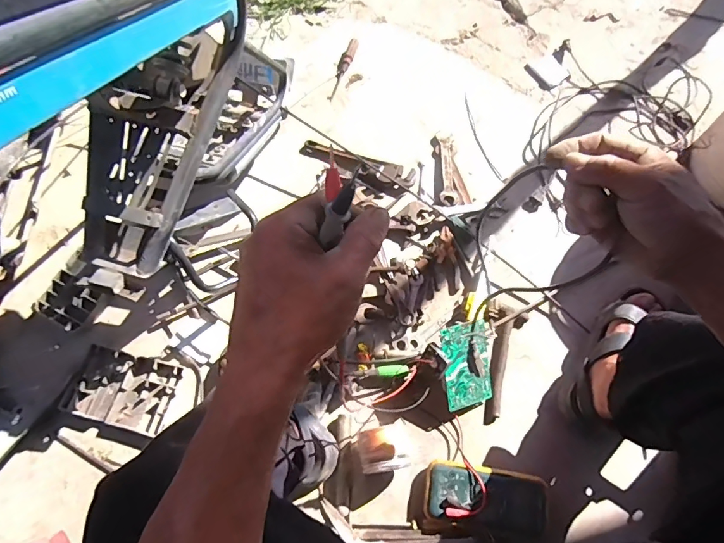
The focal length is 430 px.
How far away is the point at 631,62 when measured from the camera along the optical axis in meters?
1.119

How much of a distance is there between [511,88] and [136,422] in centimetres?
114.0

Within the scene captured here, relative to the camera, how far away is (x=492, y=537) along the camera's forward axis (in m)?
0.668

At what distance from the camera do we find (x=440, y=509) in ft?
2.226

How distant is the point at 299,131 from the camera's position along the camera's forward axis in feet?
3.406

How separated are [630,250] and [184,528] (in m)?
0.353

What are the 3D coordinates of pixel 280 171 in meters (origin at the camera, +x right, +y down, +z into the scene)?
(-0.194, -0.240, 1.021)

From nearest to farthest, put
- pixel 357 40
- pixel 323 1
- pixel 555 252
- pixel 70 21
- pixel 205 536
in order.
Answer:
pixel 205 536, pixel 70 21, pixel 555 252, pixel 357 40, pixel 323 1

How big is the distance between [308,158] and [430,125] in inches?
11.88

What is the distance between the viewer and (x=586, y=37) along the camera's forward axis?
45.62 inches

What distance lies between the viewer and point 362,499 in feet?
2.351

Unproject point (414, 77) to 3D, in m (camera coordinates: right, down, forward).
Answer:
(0.138, -0.505, 1.112)

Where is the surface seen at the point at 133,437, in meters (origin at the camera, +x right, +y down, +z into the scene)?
(-0.418, 0.303, 0.780)

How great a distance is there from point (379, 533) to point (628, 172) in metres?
0.655

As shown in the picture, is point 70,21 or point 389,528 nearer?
point 70,21

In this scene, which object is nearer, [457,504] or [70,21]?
[70,21]

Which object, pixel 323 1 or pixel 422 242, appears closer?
pixel 422 242

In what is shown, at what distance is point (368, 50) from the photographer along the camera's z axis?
3.721ft

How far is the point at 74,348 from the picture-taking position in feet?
2.783

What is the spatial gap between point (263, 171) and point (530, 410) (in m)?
0.774

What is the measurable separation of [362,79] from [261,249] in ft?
3.241

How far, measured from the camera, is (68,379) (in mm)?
816

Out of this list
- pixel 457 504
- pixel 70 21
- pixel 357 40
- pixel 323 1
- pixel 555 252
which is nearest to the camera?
pixel 70 21
